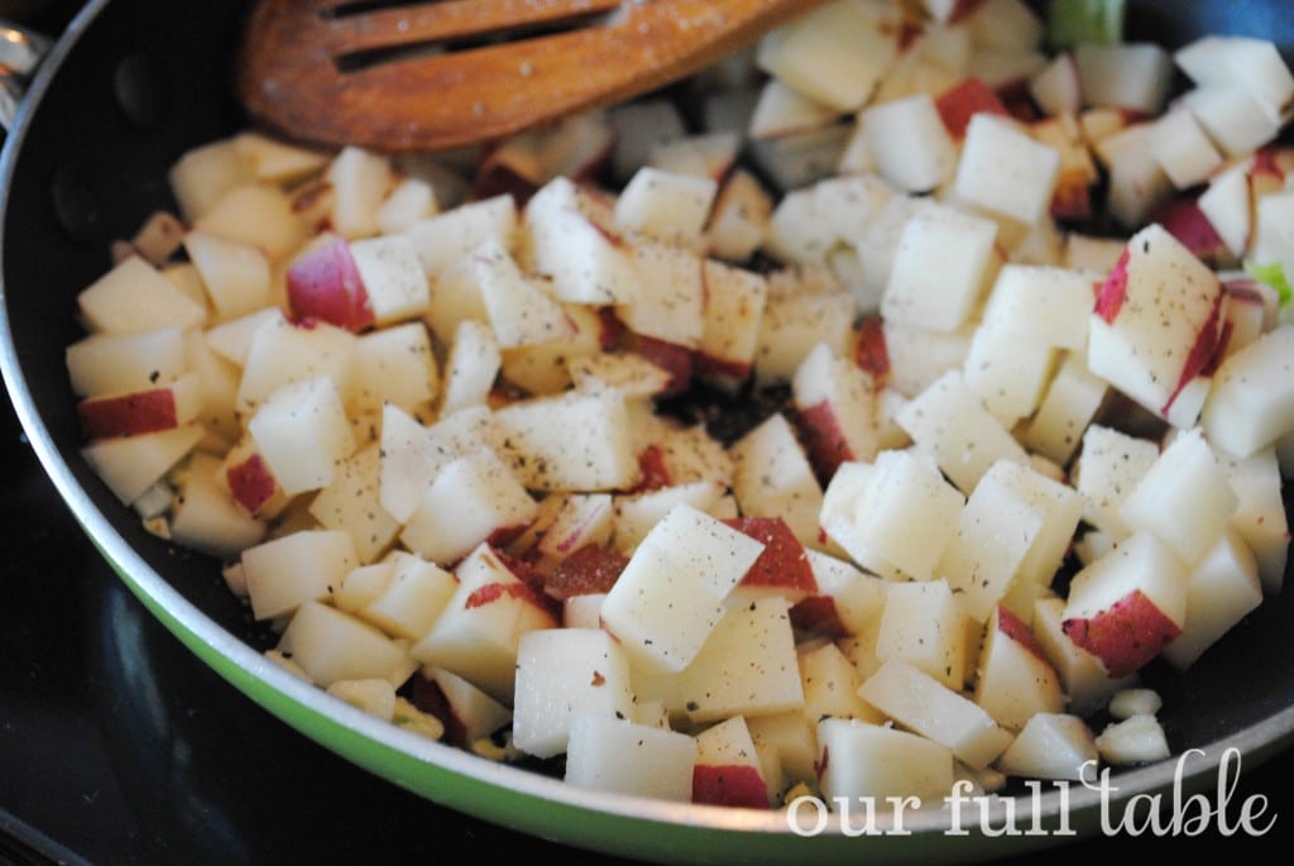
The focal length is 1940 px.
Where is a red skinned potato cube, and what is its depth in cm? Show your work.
Location: (1127, 603)
Edges: (1096, 656), (1164, 545)
Apparent size = sqrt((1164 - 1096)**2 + (656 - 545)**2) = 130 px
Actual size ~ 1.9 cm
Distance = focal length * actual size / apparent size = 1940 * 1.9 / 130 = 28.4 cm
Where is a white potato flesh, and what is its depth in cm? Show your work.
Location: (677, 588)
Edges: (631, 658), (719, 522)
Apparent size = sqrt((719 - 631)**2 + (658 - 522)**2) = 162 px
Actual size ~ 2.3 cm
Distance = focal length * actual size / apparent size = 1940 * 2.3 / 162 = 27.5 cm
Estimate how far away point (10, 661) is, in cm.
29.5
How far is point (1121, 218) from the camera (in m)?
0.361
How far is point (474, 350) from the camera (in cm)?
31.9
